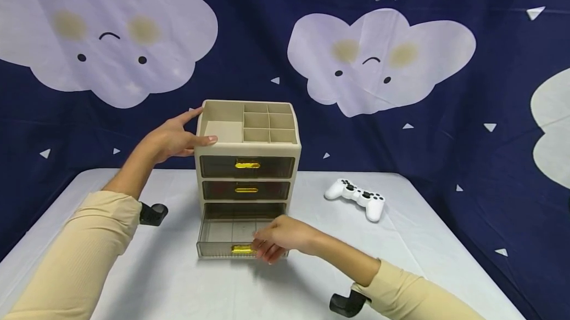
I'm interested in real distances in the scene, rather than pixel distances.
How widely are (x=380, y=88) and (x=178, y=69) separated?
500mm

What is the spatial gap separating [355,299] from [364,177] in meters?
0.54

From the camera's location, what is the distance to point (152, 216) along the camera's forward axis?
0.35 metres

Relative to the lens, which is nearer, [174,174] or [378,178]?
[174,174]

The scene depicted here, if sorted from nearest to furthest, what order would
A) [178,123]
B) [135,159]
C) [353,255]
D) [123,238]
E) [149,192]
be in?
1. [123,238]
2. [135,159]
3. [353,255]
4. [178,123]
5. [149,192]

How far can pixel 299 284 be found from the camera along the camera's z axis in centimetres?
53.3

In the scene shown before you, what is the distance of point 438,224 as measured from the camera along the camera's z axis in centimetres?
72.4

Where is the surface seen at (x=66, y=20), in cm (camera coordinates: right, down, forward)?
(-44.0, -31.3, 47.5)

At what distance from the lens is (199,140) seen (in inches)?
17.80

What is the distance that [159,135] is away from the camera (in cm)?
38.9

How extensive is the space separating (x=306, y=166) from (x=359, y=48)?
40.2cm

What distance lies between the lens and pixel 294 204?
71.3 centimetres

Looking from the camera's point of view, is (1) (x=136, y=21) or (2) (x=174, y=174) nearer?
(1) (x=136, y=21)

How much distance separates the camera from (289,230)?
1.432 ft

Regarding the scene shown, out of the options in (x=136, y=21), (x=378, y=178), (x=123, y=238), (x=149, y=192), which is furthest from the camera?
(x=378, y=178)

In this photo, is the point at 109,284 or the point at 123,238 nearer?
the point at 123,238

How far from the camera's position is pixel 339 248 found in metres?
0.40

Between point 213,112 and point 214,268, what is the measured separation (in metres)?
0.38

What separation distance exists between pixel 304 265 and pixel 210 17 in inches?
24.44

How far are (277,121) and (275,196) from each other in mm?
188

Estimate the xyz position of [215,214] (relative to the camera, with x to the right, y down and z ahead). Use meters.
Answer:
(-0.169, 0.145, 0.620)

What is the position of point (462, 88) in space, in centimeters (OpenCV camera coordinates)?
(42.1, -19.1, 64.4)

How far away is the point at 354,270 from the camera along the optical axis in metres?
0.39
